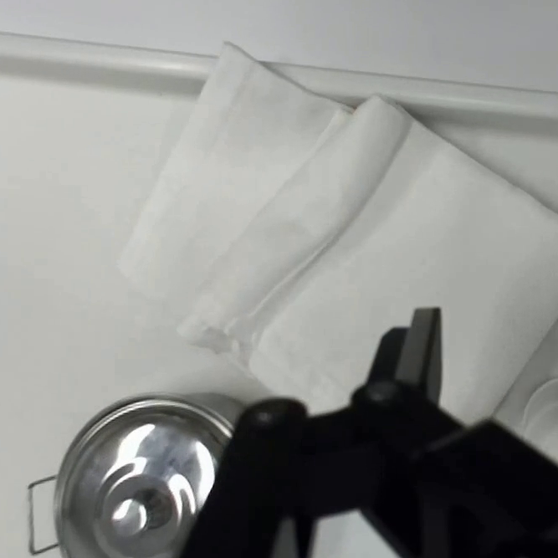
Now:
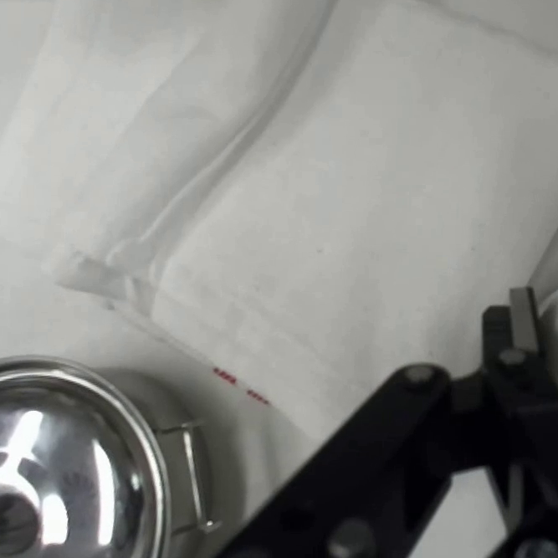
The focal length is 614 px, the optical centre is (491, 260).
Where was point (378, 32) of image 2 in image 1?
[429, 176]
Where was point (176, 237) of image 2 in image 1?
[273, 315]
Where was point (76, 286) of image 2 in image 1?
[198, 343]
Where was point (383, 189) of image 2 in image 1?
[423, 297]
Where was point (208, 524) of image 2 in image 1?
hidden
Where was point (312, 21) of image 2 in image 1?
[381, 164]
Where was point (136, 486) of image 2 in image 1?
hidden
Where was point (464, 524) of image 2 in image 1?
hidden
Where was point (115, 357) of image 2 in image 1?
[213, 385]
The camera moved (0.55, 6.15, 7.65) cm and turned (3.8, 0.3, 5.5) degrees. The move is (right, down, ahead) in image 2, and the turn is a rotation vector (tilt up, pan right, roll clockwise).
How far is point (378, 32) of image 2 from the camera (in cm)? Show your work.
Same point in image 1: (429, 176)
Lens distortion: small
With the camera's turn undone = (429, 176) rotated by (-3.8, -0.3, -5.5) degrees = (420, 223)
Shift in y = 223 - 32 = 191 px
Pixels from centre = 223 - 260 = -37 px
Depth = (focal length × move down - pixels from centre × move ahead) / shift = (614 × 6.15 - (-37) × 7.65) / 191 = (3776.1 - (-283.05)) / 191 = 4059.15 / 191 = 21.3 cm
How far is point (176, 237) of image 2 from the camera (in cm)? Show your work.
Same point in image 1: (273, 315)
Lens distortion: small
With the camera's turn undone = (273, 315) rotated by (-3.8, -0.3, -5.5) degrees = (276, 378)
Shift in y = 378 - 237 = 141 px
Pixels from centre = 378 - 260 = 118 px
Depth = (focal length × move down - pixels from centre × move ahead) / shift = (614 × 6.15 - 118 × 7.65) / 141 = (3776.1 - 902.7) / 141 = 2873.4 / 141 = 20.4 cm
